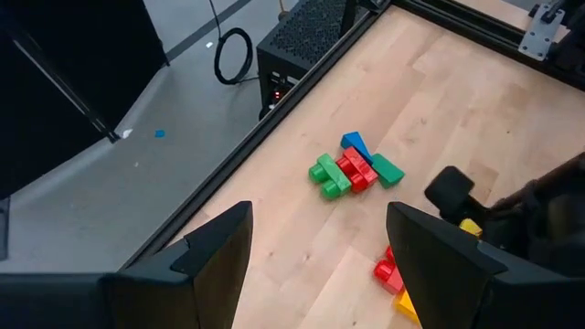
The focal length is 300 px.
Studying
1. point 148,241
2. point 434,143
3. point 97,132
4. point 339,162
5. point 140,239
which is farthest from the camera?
point 97,132

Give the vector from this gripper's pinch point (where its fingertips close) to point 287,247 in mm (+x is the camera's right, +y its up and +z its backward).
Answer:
(-21, -93, -310)

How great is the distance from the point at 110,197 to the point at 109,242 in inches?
7.88

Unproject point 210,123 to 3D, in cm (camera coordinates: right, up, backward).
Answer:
(-42.1, 21.9, -148.1)

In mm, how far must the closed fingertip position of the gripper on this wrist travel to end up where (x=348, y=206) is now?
350

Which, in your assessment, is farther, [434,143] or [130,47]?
[130,47]

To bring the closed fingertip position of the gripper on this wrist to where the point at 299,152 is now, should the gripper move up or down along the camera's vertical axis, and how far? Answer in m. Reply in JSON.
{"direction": "up", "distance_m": 0.045}

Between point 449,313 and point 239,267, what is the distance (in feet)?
0.188

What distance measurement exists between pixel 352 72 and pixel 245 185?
1.003ft

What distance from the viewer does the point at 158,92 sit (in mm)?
1557

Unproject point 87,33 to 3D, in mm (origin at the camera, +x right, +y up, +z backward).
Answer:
(-799, 517, -1128)

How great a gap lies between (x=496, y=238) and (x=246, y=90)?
1.441 meters

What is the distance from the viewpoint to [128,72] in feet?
4.574

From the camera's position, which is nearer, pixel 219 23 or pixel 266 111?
pixel 266 111

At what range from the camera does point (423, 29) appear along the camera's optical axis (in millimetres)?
639

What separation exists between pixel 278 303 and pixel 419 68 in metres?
0.502

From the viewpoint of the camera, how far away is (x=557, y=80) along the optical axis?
0.587 metres

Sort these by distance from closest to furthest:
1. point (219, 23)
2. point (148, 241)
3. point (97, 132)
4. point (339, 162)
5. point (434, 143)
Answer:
1. point (148, 241)
2. point (339, 162)
3. point (434, 143)
4. point (97, 132)
5. point (219, 23)

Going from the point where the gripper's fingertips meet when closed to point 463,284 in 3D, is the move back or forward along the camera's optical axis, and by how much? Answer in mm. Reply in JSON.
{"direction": "back", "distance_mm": 44}

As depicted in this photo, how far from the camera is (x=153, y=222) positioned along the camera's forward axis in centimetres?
125.5

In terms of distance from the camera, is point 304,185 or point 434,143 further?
point 434,143

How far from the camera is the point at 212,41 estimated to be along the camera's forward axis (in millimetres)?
1740

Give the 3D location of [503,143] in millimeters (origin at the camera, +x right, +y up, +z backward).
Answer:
(366, 43, -515)

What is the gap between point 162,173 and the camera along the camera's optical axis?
1354 millimetres

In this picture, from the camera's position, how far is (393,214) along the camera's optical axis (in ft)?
0.339

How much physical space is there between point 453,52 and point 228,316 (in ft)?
2.281

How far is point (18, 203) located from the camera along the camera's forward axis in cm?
126.2
